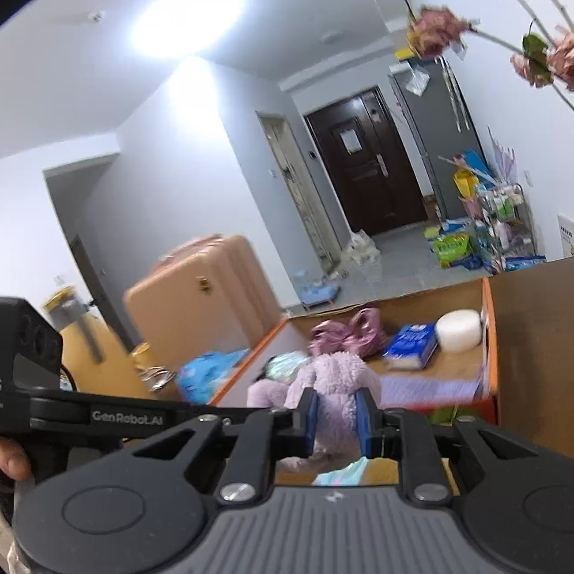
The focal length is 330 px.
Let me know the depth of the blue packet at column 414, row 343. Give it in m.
0.410 meters
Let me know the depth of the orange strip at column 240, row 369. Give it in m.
0.439 meters
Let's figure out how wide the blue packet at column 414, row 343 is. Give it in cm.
6.4 centimeters
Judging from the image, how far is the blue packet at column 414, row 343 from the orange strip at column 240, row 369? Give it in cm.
23.7 centimeters
